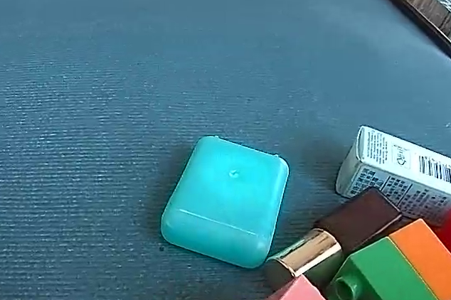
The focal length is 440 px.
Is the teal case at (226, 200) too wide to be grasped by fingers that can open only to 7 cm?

no

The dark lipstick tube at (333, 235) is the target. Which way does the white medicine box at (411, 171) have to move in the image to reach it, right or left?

left

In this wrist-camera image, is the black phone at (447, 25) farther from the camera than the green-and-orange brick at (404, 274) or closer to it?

farther

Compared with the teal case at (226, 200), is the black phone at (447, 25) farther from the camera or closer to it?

farther

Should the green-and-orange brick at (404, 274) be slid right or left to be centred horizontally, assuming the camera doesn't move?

left

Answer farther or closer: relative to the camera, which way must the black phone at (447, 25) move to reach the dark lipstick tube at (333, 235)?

closer

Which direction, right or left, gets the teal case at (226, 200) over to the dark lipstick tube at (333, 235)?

right

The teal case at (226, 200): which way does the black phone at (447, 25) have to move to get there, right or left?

left

